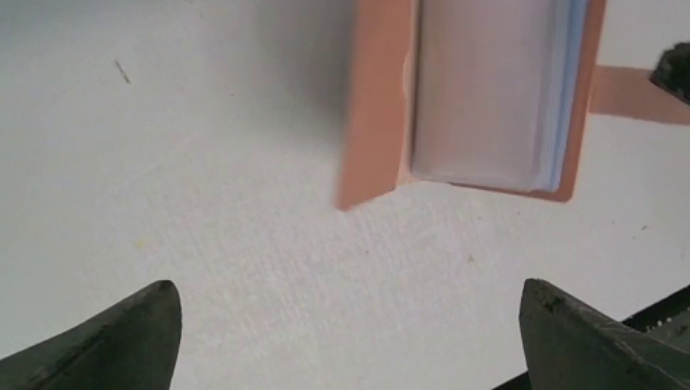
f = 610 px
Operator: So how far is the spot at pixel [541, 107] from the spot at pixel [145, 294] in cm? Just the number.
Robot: 19.4
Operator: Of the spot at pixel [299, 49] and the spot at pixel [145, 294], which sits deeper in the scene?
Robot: spot at pixel [299, 49]
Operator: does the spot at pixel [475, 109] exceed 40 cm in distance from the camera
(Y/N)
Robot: N
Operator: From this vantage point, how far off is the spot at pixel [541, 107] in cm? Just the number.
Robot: 26.3
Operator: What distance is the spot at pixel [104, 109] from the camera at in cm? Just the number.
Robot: 25.3
